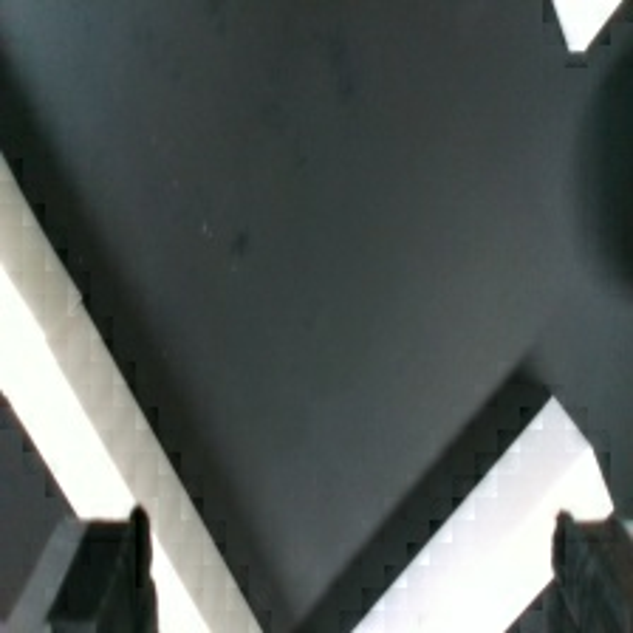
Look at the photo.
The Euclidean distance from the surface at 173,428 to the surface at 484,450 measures 5.7in.
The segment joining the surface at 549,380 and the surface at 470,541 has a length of 2.2in.
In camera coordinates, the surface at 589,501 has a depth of 7.2in.
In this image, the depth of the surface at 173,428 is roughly 8.1in.
